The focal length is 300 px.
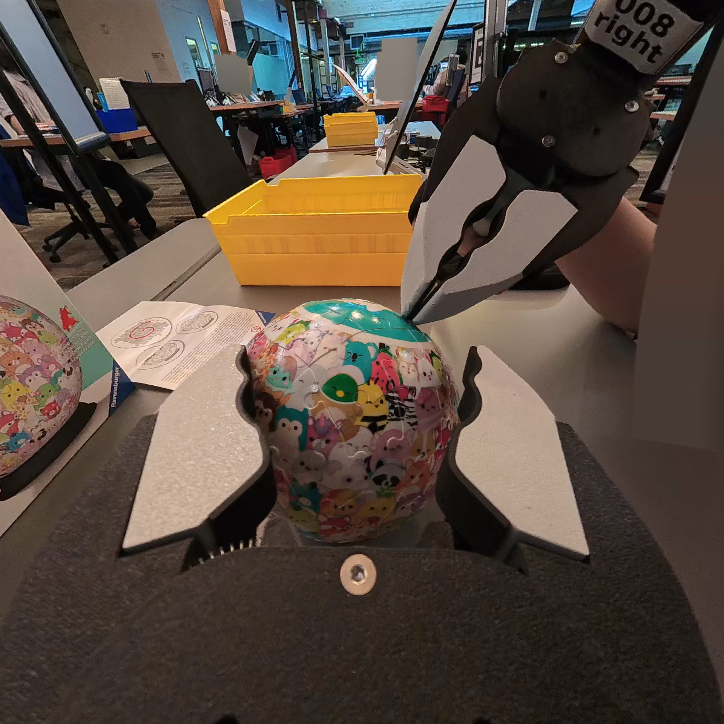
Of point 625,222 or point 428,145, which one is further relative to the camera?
point 428,145

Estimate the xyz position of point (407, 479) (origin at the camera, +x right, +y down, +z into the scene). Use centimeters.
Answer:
(1.8, 4.7, 12.3)

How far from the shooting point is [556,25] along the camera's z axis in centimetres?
492.0

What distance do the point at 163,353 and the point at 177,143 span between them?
1167 mm

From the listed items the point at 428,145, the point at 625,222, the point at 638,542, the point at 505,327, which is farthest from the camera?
the point at 428,145

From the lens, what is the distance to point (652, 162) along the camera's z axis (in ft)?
12.480

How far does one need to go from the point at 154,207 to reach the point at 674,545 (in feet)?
15.715

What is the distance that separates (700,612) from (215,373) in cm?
25.9

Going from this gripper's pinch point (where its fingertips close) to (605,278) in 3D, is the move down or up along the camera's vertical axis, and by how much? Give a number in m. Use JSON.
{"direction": "up", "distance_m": 0.069}

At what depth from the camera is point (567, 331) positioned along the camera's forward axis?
335 mm

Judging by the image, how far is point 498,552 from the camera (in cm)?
6.3

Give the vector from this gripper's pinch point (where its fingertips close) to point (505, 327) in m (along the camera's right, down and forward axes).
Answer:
(0.164, -0.031, 0.202)

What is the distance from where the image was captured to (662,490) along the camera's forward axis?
0.660 feet

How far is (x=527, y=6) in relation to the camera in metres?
4.961

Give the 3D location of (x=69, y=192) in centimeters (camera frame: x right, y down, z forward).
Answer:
(-137.8, -79.8, 143.3)

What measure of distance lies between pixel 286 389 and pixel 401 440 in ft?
0.162

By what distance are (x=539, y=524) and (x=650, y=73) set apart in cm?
20.4

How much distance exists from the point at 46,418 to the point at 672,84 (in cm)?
535.7

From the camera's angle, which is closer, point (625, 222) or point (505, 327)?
point (625, 222)

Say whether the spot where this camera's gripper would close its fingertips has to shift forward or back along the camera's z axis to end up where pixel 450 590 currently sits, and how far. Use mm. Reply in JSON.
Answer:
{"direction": "back", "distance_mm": 96}

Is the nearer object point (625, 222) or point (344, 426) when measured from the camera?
point (344, 426)

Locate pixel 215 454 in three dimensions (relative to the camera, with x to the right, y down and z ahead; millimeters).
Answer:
(-36, 23, 74)

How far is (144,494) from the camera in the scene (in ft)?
0.212

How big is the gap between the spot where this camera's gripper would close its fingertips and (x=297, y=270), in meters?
0.319

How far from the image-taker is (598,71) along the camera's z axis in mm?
144

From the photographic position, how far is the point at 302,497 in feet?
0.390

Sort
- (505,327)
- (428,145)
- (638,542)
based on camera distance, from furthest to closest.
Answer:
(428,145), (505,327), (638,542)
